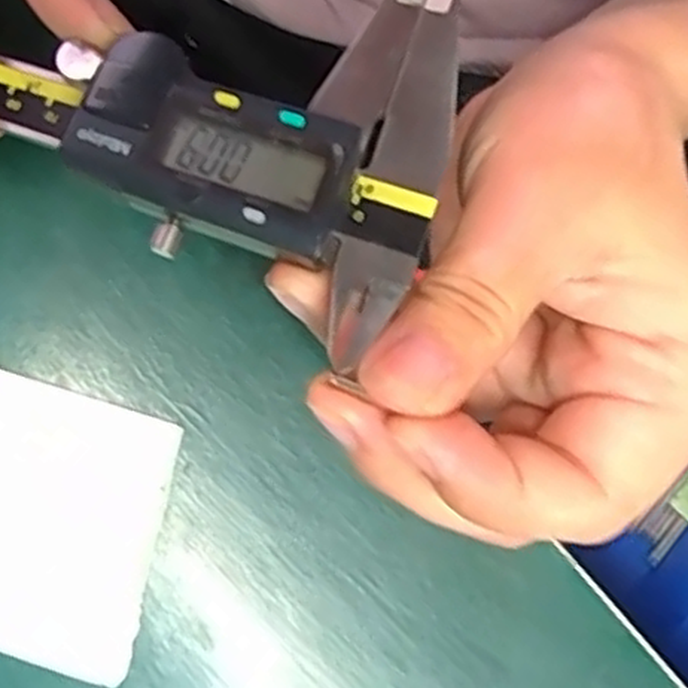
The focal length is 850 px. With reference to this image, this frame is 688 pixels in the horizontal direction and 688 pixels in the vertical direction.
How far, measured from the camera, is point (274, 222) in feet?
0.534

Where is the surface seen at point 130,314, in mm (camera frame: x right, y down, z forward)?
(-62, -9, 242)

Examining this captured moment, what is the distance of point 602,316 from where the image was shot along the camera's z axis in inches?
7.17

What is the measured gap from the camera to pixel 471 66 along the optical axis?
349 millimetres

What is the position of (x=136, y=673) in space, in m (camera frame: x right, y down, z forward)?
(-0.056, 0.083, 0.239)

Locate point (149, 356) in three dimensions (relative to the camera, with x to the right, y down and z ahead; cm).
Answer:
(-5.6, 0.3, 24.4)

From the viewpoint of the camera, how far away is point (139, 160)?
0.165m

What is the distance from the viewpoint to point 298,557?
0.825 feet

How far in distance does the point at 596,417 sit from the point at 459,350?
0.029m

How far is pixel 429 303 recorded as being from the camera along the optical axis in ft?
0.563

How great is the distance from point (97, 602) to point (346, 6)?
23.7cm

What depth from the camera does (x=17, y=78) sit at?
17.6 cm

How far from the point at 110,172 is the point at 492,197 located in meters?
0.076

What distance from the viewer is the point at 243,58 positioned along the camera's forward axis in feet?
1.154

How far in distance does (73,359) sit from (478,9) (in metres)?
0.206

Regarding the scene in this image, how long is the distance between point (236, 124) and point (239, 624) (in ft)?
0.461

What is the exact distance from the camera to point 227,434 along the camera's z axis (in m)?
0.246

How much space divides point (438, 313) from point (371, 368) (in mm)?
17
